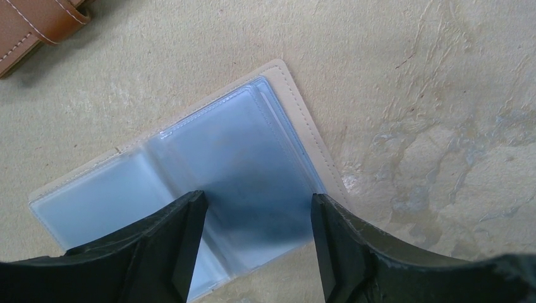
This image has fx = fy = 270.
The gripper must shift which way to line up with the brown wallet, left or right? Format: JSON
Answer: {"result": "left"}
